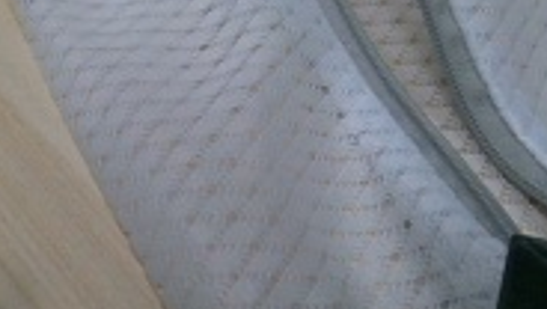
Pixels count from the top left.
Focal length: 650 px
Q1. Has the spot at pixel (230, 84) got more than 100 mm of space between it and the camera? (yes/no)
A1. Yes

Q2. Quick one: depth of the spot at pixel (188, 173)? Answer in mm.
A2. Approx. 131 mm

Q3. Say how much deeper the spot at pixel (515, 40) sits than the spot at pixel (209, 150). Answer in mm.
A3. Approx. 23 mm

